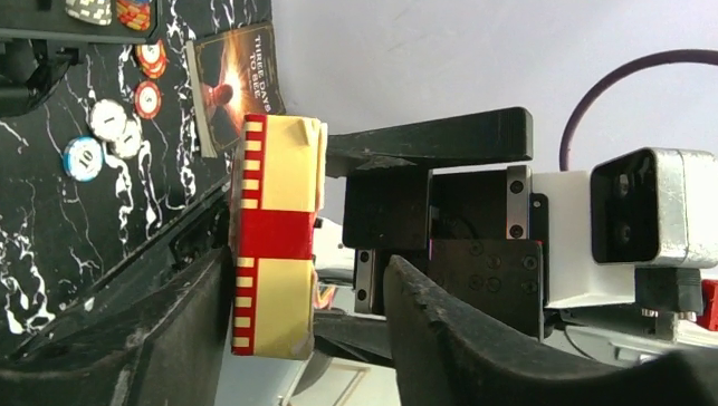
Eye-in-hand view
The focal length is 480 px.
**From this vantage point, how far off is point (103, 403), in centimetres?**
about 5.2 cm

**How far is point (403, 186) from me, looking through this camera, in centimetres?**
about 22.7 cm

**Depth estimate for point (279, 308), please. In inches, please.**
about 5.1 in

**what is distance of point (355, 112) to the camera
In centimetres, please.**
about 82.2 cm

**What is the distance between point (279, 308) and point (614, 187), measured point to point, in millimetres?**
about 152 mm

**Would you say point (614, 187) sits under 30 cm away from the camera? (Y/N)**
Y

